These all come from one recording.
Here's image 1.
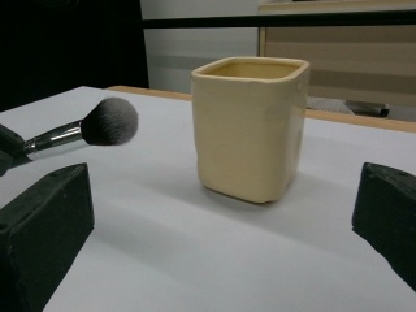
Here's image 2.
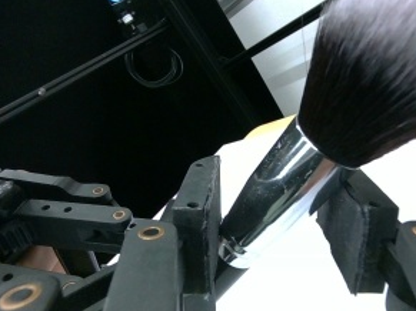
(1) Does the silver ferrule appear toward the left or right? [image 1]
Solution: left
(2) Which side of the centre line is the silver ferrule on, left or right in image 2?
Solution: right
